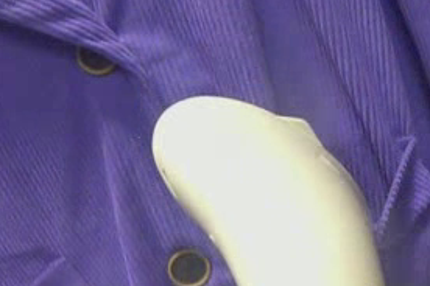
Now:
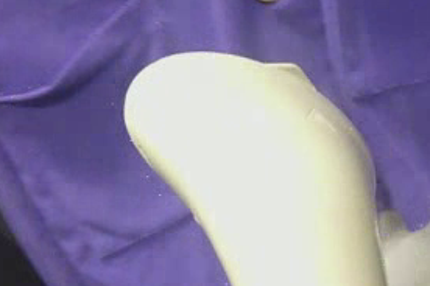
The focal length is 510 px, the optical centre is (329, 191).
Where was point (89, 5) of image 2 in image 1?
[9, 260]
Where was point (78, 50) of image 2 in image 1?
out of view
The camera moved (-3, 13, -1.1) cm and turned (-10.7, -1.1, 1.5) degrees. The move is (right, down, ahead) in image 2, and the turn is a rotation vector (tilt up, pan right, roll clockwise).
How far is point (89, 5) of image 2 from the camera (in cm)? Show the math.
In image 1: (9, 260)
Lens distortion: too large to triangulate
Depth ~ 26.0 cm
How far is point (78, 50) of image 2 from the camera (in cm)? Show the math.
In image 1: out of view, so can't triangulate
Depth ~ 26.9 cm
